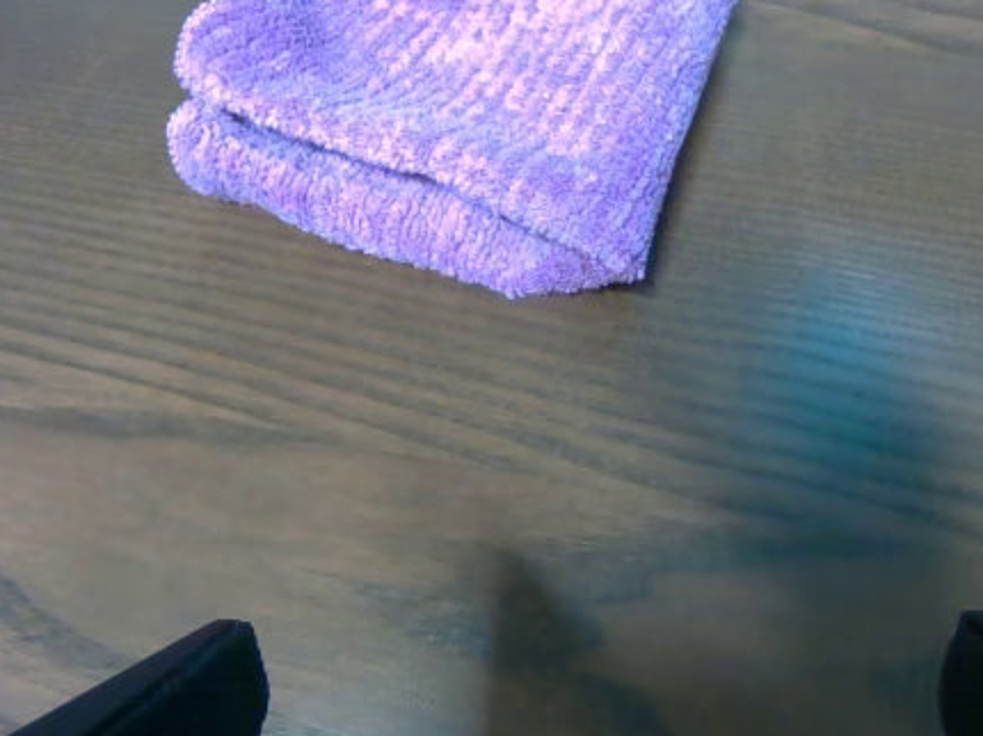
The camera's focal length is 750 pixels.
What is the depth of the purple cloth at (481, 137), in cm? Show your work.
True size ≈ 15.1 cm
Endpoints: (170, 137), (682, 137)
Size in the image = 682 − 170 = 512 px
Distance = focal length × true size / size in the image = 750 × 15.1 / 512 = 22.1 cm
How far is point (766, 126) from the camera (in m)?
0.24
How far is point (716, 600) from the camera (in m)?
0.17
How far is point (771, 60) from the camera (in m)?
0.26
